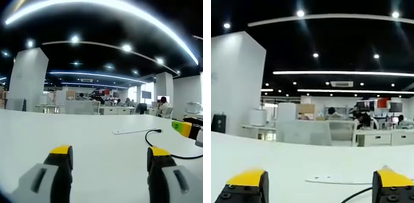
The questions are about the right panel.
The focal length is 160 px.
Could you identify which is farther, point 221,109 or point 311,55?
point 311,55

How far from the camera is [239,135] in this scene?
2794 mm

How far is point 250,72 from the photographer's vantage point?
10.276ft

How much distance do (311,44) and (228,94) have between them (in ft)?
8.20

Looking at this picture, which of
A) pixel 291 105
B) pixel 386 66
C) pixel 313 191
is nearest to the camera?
pixel 313 191

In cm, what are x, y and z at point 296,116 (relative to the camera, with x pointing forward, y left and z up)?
(255.7, 25.4, -23.2)

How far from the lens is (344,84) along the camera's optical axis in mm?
5186

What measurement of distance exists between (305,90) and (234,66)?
2.88 meters

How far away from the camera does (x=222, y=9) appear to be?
2.55m

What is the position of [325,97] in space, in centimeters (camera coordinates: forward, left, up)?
(549.4, -44.1, 12.7)

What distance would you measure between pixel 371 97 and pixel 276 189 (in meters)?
5.49

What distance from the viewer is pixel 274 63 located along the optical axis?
523.3cm

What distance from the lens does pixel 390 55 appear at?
13.713ft

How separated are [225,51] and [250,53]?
1.782 ft

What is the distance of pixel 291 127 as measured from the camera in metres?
1.23

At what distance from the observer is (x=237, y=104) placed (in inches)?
108.69

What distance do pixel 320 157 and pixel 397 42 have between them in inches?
154.06

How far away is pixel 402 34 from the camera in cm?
316.4

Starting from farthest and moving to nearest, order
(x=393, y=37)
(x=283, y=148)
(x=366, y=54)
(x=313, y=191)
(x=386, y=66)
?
(x=386, y=66) → (x=366, y=54) → (x=393, y=37) → (x=283, y=148) → (x=313, y=191)

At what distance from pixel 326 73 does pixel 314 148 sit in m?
4.36

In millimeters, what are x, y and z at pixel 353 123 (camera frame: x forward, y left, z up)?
(2198, -562, -313)

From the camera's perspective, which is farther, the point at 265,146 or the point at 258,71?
the point at 258,71

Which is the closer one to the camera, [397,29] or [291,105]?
[291,105]
